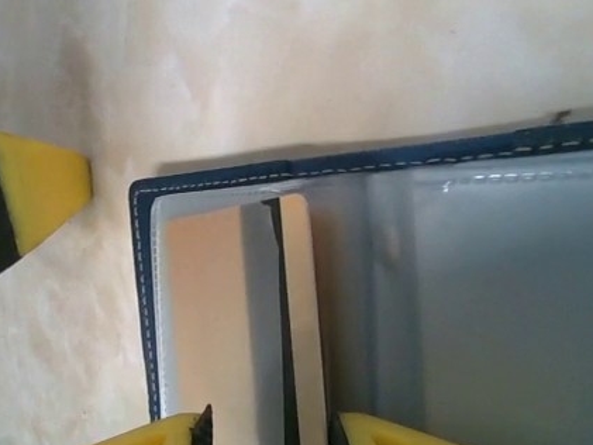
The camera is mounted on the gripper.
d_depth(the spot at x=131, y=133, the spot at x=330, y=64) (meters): 0.053
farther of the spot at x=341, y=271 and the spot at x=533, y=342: spot at x=341, y=271
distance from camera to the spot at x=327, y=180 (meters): 0.107
